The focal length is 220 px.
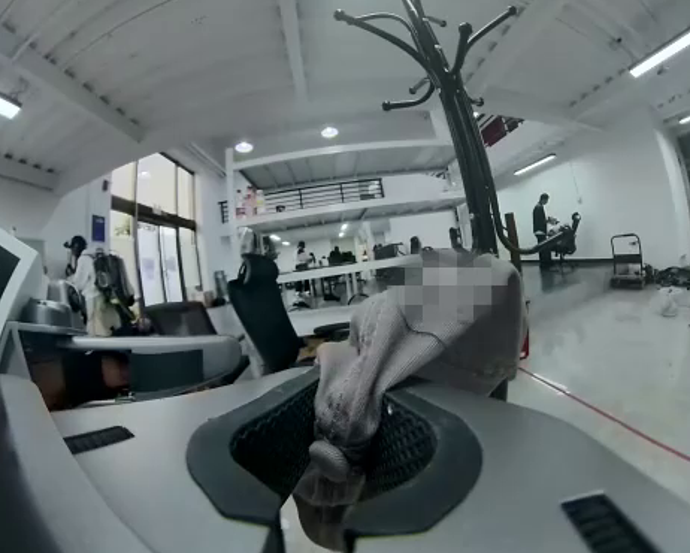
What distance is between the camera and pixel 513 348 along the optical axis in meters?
0.102

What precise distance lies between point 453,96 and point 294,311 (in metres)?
1.943

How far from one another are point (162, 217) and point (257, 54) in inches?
180.58

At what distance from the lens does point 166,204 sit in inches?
168.93

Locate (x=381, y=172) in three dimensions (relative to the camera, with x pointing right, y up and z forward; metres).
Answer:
(0.346, 0.958, 1.945)

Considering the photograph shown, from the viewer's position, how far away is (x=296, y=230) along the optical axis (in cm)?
211.9

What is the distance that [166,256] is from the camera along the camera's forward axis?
4387mm

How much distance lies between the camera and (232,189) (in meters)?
1.345

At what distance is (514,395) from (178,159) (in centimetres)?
721.4

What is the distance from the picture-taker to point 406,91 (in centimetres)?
186.3

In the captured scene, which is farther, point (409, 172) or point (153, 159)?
point (153, 159)

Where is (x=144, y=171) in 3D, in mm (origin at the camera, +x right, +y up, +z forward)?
(-4410, 2241, 3581)

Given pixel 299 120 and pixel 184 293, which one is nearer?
pixel 299 120

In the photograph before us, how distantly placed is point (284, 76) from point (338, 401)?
7.988 ft

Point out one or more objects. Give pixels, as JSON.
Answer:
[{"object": "cap", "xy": [366, 348]}]

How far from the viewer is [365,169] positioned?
1.819 metres

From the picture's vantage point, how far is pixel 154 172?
152.67 inches

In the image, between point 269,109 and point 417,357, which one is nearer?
point 417,357
